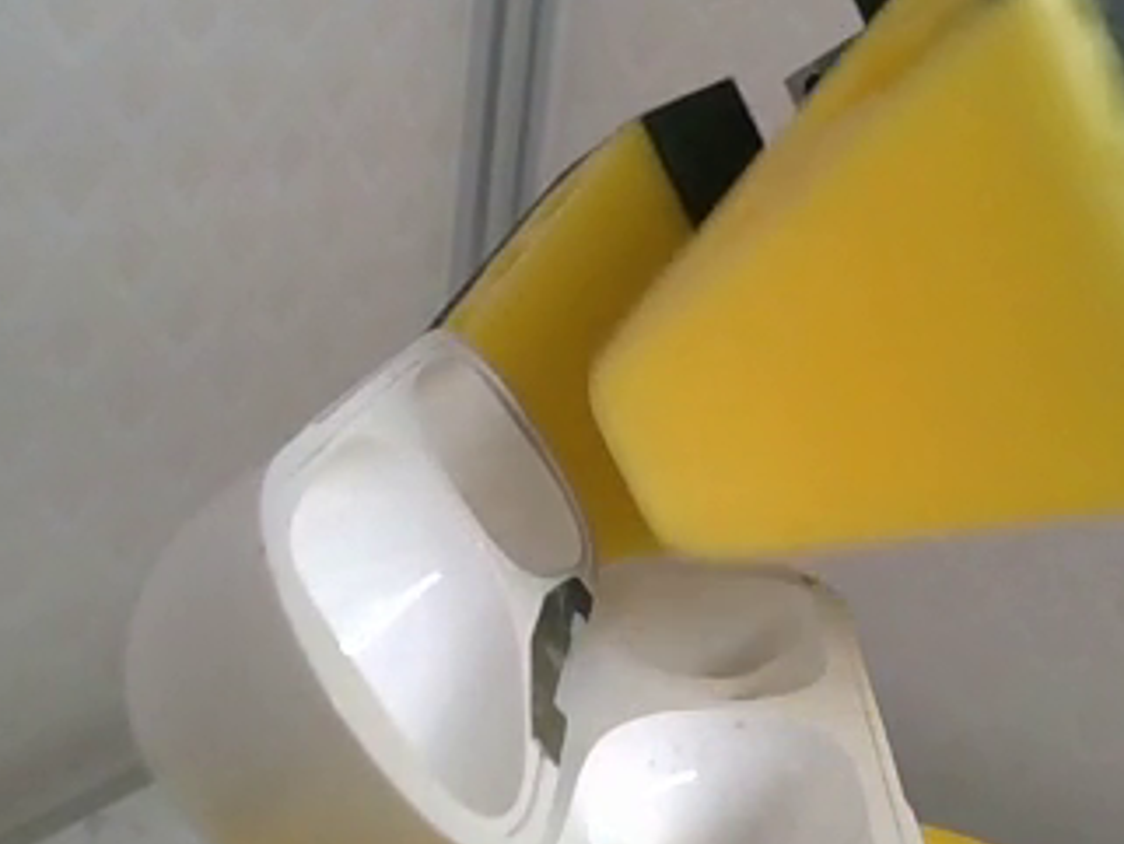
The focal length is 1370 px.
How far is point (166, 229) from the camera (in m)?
0.62
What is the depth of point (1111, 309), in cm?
7.9
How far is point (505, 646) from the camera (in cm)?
7.4
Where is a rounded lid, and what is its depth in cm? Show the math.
Location: (355, 628)
Edge pixels: (248, 479), (534, 842)
Size in pixels = √((534 - 248)² + (842 - 479)²) = 462 px
Actual size ≈ 2.1 cm
Depth = focal length · actual size / size in pixels = 1370 · 2.1 / 462 = 6.2 cm
